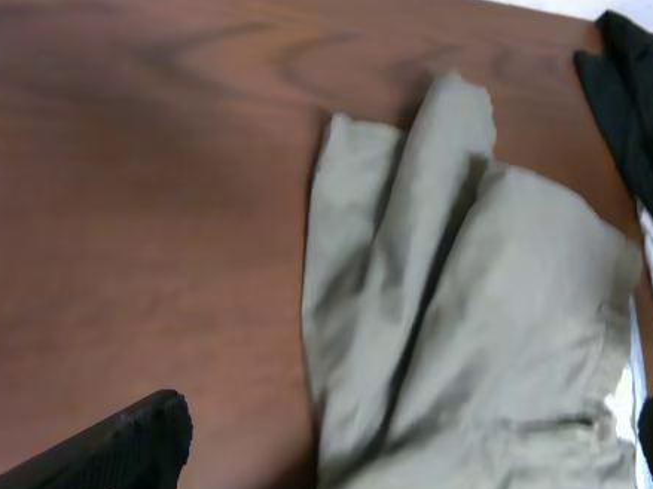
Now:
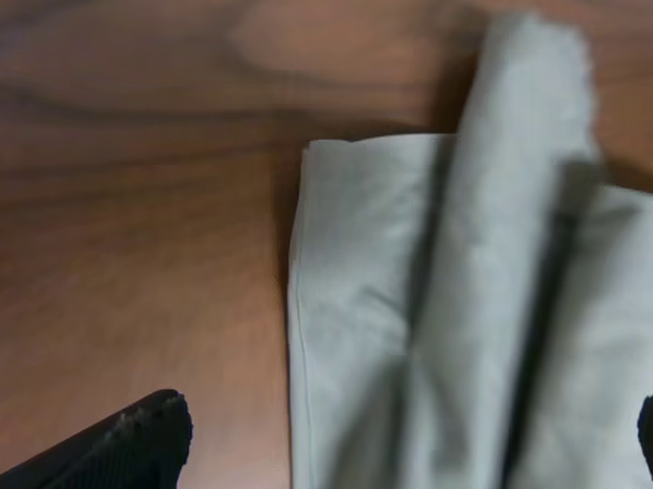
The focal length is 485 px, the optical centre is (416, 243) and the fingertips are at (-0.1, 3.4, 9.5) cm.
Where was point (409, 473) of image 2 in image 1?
[368, 288]
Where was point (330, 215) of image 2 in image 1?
[339, 156]
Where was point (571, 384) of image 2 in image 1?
[462, 257]
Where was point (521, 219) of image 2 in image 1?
[443, 175]
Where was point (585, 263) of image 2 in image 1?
[476, 203]
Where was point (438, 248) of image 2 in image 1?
[394, 185]
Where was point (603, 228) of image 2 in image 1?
[487, 184]
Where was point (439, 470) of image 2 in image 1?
[385, 286]
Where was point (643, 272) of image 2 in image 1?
[507, 206]
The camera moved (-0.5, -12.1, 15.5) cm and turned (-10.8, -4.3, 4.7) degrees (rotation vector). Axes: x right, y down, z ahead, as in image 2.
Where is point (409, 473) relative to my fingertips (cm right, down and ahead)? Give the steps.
Match in image 1: (368, 288)
Lens distortion: small
Without the rotation = (368, 288) rotated by (10.8, 4.3, -4.7) degrees = (405, 199)
Disparity in y = 199 - 473 = -274 px
Pixels from centre = 199 - 243 = -44 px
Depth = (focal length × move down - pixels from centre × move ahead) / disparity = (485 × (-12.1) - (-44) × 15.5) / (-274) = (-5868.5 - (-682)) / (-274) = -5186.5 / (-274) = 18.9 cm
Right of the camera = (x - centre x) × depth / focal length = (409 - 416) × 18.9 / 485 = -0.3 cm
Down from the camera = (y - centre y) × depth / focal length = (473 - 243) × 18.9 / 485 = 9.0 cm
Offset = (right, down, depth) - fingertips = (-0.3, 9.0, 18.9) - (-0.1, 3.4, 9.5) = (-0.2, 5.6, 9.4) cm
Is that point where the fingertips would close? no
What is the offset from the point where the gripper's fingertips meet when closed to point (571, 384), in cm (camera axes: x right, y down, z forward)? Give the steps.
Match in image 1: (462, 257)
Lens distortion: small
Without the rotation = (462, 257) rotated by (10.8, 4.3, -4.7) degrees = (497, 159)
Disparity in y = 159 - 384 = -225 px
Pixels from centre = 159 - 243 = -84 px
Depth = (focal length × move down - pixels from centre × move ahead) / disparity = (485 × (-12.1) - (-84) × 15.5) / (-225) = (-5868.5 - (-1302)) / (-225) = -4566.5 / (-225) = 20.3 cm
Right of the camera = (x - centre x) × depth / focal length = (571 - 416) × 20.3 / 485 = 6.5 cm
Down from the camera = (y - centre y) × depth / focal length = (384 - 243) × 20.3 / 485 = 5.9 cm
Offset = (right, down, depth) - fingertips = (6.5, 5.9, 20.3) - (-0.1, 3.4, 9.5) = (6.6, 2.5, 10.8) cm
Is that point where the fingertips would close? no
